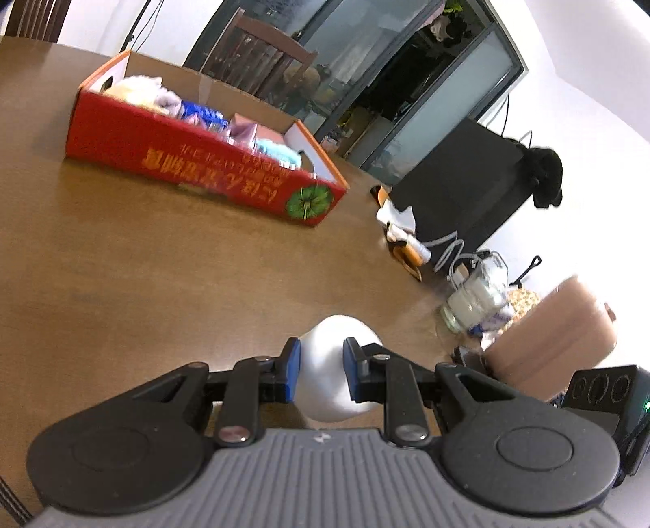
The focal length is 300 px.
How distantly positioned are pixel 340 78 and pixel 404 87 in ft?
4.012

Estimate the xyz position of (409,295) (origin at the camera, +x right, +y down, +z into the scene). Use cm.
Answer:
(13.3, 3.6, 45.5)

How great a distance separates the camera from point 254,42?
3.151 ft

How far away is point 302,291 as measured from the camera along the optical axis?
297 millimetres

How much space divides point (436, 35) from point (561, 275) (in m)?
2.557

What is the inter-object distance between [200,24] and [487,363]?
78.74 inches

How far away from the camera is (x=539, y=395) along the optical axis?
1.200ft

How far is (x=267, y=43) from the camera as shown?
96.7cm

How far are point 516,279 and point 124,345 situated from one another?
2589 millimetres

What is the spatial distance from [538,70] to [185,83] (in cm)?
325.4

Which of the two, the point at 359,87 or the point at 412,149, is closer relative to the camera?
the point at 359,87

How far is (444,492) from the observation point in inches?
1.60

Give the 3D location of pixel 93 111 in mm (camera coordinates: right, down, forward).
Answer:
(-200, -140, 180)

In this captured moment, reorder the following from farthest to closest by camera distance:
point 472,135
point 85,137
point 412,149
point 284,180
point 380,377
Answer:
point 412,149 > point 472,135 > point 284,180 > point 85,137 > point 380,377

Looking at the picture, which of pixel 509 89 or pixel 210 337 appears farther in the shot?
pixel 509 89

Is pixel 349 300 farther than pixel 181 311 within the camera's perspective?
Yes

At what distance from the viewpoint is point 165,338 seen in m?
0.173

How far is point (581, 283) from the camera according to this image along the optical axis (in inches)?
13.58

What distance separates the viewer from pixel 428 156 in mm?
722

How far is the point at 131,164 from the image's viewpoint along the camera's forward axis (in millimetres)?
236

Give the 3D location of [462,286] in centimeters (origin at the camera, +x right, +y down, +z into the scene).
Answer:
(24.1, 2.4, 48.6)

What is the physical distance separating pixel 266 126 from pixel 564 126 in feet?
9.664

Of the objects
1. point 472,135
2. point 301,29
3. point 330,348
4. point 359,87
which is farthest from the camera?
point 359,87
